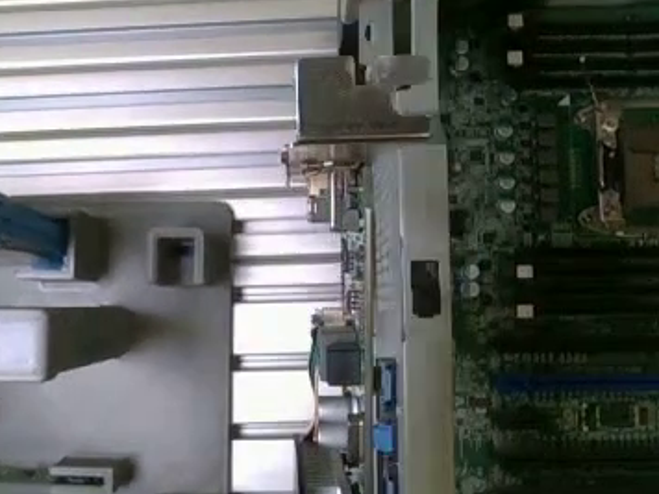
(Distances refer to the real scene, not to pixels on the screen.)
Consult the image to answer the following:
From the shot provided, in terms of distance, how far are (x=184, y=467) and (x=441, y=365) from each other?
0.213 meters

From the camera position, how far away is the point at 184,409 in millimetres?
407

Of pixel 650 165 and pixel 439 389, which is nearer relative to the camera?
pixel 439 389

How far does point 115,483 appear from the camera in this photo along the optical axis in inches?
15.24

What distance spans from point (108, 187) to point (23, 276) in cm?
7.1

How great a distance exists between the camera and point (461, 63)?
1.340ft

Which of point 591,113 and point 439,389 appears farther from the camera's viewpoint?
point 591,113

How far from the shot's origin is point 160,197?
42.1cm

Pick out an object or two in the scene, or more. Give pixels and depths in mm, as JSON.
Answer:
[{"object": "motherboard", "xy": [646, 267], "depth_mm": 407}]

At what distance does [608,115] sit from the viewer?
413 mm

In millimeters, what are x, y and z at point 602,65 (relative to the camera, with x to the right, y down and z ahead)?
(150, -100, 415)

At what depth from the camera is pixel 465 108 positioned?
41.1 centimetres

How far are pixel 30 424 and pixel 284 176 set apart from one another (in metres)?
0.203

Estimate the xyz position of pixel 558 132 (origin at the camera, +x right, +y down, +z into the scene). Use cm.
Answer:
(12.5, -6.3, 41.2)

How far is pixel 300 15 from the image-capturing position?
42.9 centimetres

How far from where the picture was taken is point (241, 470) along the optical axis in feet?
1.343

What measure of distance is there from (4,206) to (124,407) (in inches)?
5.93

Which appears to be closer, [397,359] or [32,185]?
[397,359]
